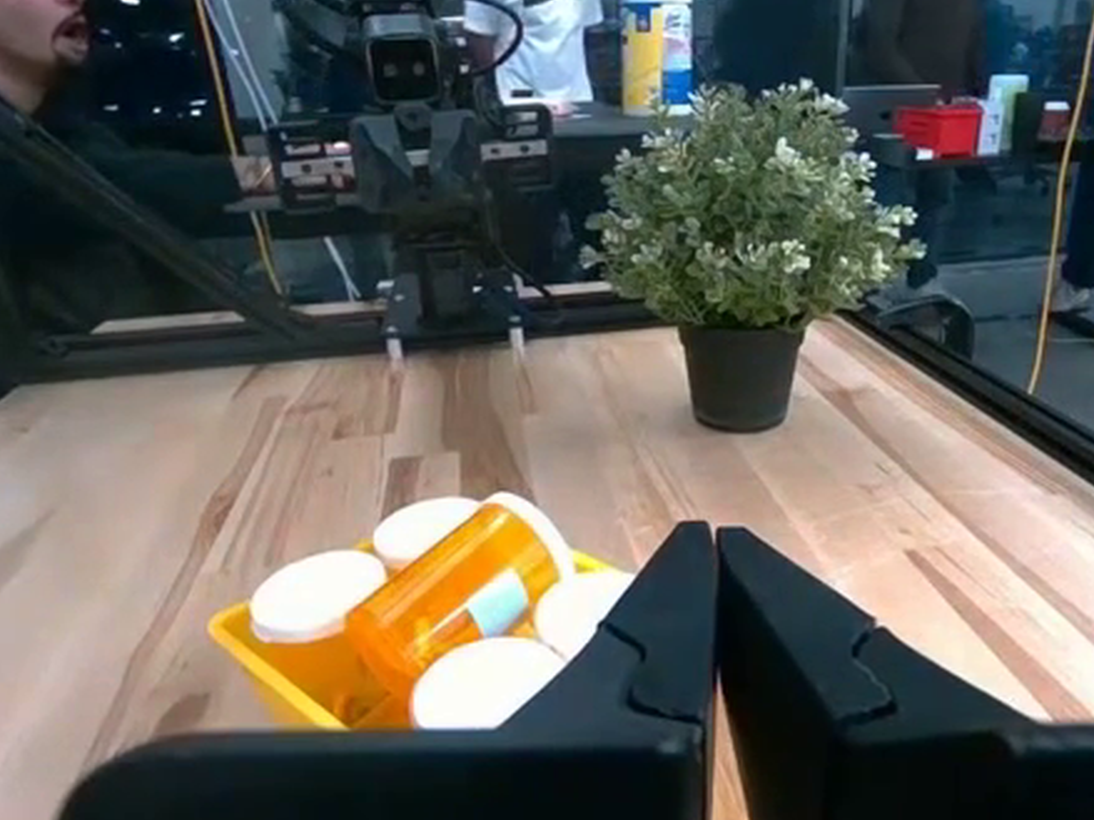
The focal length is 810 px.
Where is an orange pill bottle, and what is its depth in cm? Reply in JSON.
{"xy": [452, 601], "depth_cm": 26.1}
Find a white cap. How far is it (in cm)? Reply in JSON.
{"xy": [302, 601], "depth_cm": 27.5}
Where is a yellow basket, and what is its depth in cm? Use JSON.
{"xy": [325, 674], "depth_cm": 27.3}
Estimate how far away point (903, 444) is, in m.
0.53
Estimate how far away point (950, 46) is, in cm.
276.0
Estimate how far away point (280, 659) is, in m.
0.28
